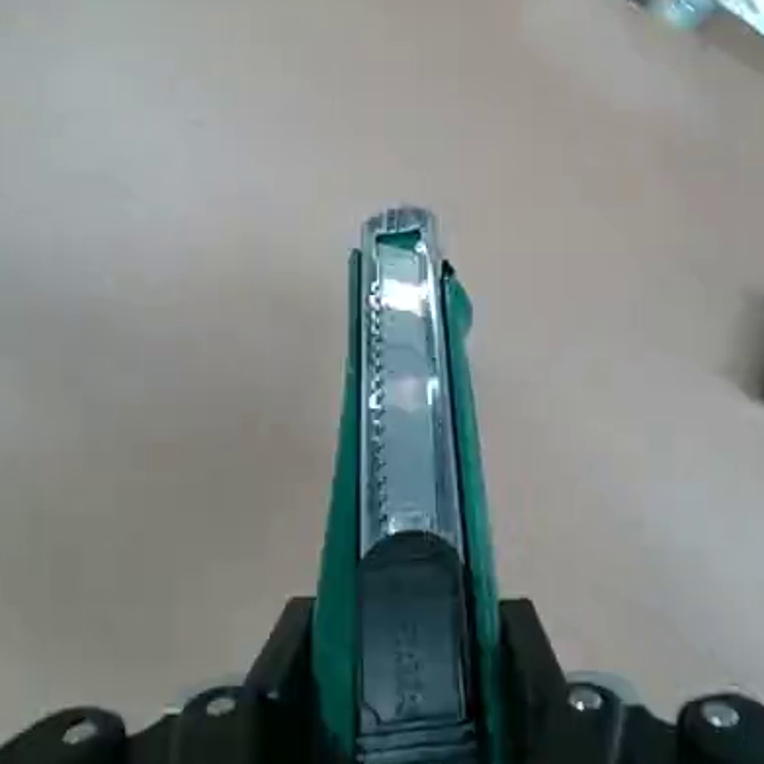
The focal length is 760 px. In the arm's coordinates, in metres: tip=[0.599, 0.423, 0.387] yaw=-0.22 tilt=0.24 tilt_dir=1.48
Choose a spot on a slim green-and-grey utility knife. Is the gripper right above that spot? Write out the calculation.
Slim green-and-grey utility knife: at (415, 454)
Going straight down, the gripper lands at: (418, 625)
Offset right in the image ≈ -0.001 m
Offset up in the image ≈ 0.035 m
Image right, in the arm's axes = (cos(yaw), sin(yaw)) = (cos(-0.22), sin(-0.22)) = (0.976, -0.218)
Image up, in the arm's axes = (-sin(yaw), cos(yaw)) = (0.218, 0.976)
Move = offset right × image right + offset up × image up = -0.001 × (0.976, -0.218) + 0.035 × (0.218, 0.976) = (0.007, 0.034) m
Goal = tip + move = (0.599, 0.423) + (0.007, 0.034) = (0.606, 0.457) m
Length of the move = √(0.007² + 0.034²) = 0.035 m
Lined up (within 0.02 m)? 0.035 ≥ 0.02, so no
